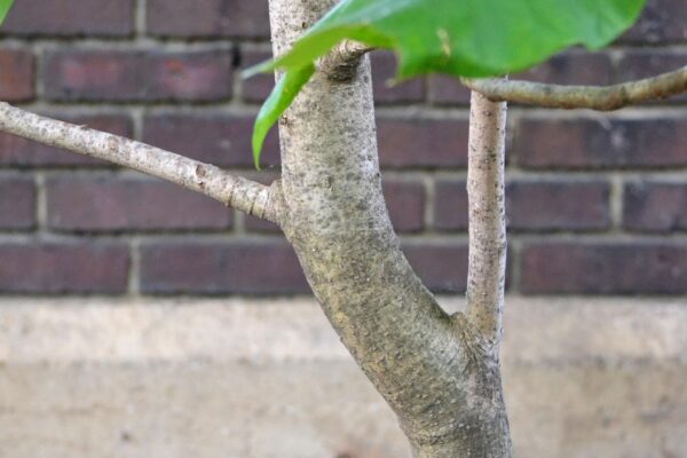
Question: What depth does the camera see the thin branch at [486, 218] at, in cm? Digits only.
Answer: 90.5

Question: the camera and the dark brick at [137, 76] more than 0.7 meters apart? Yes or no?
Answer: Yes

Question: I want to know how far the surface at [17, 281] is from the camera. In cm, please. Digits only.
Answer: 165.8

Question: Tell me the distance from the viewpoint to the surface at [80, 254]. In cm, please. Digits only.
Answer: 165.5

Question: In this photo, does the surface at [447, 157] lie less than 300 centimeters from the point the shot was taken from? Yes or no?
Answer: Yes

